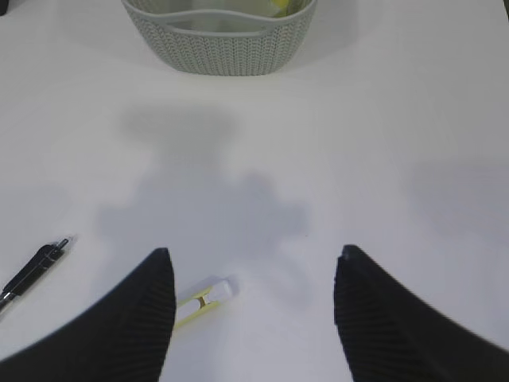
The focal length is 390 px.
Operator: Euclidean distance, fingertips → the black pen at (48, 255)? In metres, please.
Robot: 0.240
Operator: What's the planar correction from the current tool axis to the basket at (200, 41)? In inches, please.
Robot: left 1.3 / up 1.7
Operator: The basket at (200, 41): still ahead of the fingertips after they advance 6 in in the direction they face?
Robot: Yes
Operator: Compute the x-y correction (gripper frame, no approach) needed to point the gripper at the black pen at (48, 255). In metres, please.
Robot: left 0.152 / down 0.106
